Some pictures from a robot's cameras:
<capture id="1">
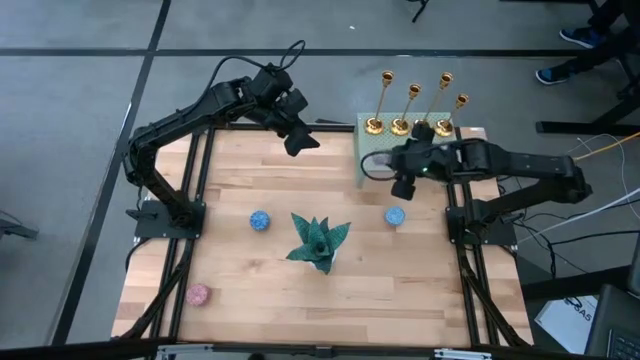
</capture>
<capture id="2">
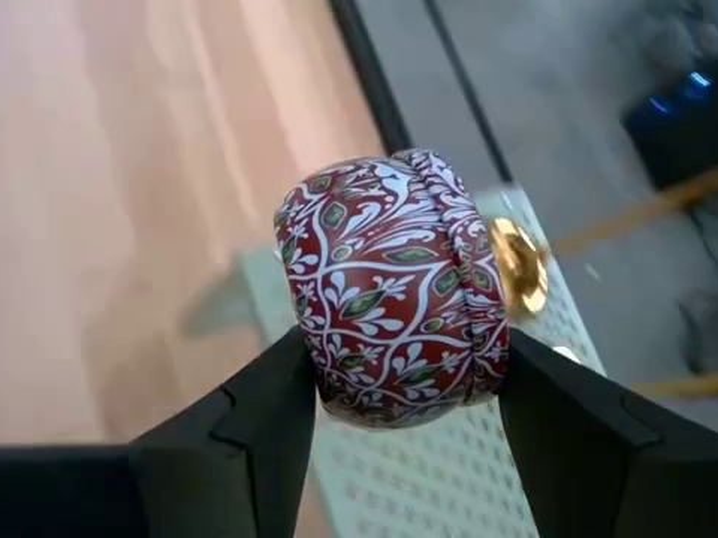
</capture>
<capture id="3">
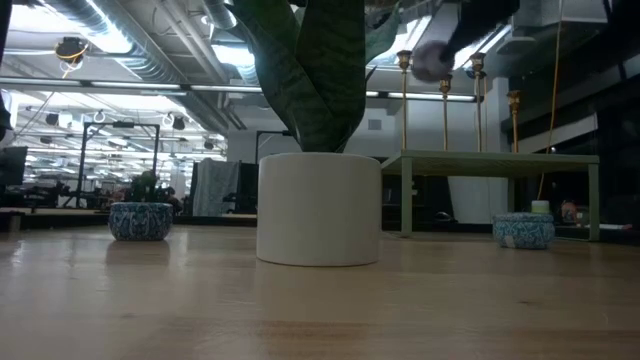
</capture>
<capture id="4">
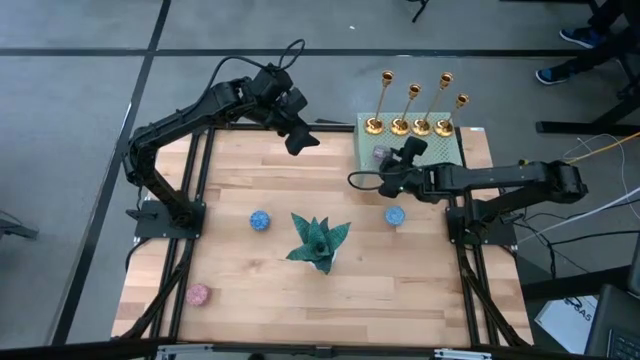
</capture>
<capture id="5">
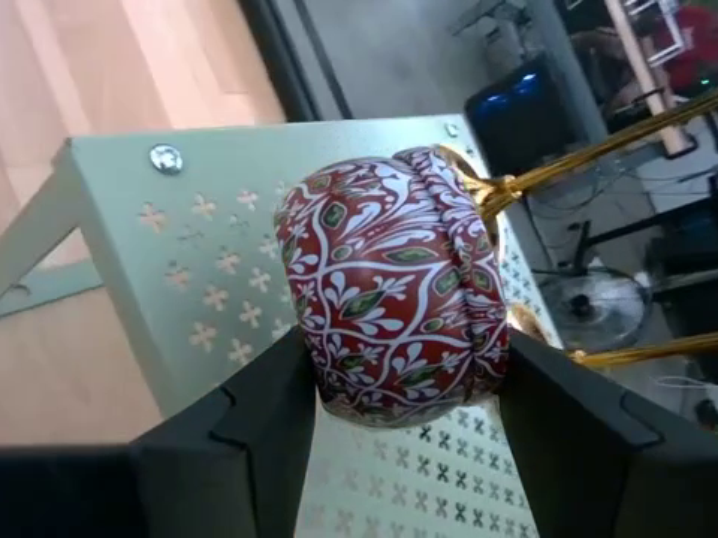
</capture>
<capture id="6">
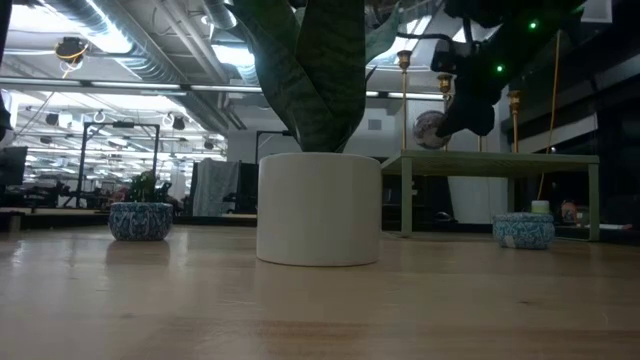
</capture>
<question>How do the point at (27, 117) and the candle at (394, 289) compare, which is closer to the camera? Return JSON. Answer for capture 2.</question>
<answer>{"answer": "candle at (394, 289)"}</answer>
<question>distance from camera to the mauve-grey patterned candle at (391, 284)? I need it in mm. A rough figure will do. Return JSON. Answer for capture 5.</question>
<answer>{"answer_mm": 84}</answer>
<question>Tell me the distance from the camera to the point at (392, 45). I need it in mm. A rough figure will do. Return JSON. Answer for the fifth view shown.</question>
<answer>{"answer_mm": 2317}</answer>
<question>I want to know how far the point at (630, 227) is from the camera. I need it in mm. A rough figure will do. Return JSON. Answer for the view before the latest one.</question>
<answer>{"answer_mm": 3222}</answer>
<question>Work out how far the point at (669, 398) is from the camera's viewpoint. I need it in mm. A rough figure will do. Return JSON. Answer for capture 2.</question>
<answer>{"answer_mm": 2019}</answer>
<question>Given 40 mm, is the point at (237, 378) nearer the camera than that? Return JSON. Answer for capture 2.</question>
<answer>{"answer": false}</answer>
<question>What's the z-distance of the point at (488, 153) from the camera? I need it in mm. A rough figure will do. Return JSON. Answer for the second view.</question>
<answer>{"answer_mm": 1903}</answer>
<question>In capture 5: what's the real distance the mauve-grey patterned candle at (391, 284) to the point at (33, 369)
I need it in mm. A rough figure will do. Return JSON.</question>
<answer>{"answer_mm": 198}</answer>
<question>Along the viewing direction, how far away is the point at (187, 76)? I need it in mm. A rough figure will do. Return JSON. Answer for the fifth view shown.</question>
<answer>{"answer_mm": 317}</answer>
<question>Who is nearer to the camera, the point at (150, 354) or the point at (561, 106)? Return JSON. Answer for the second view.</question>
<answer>{"answer": "point at (150, 354)"}</answer>
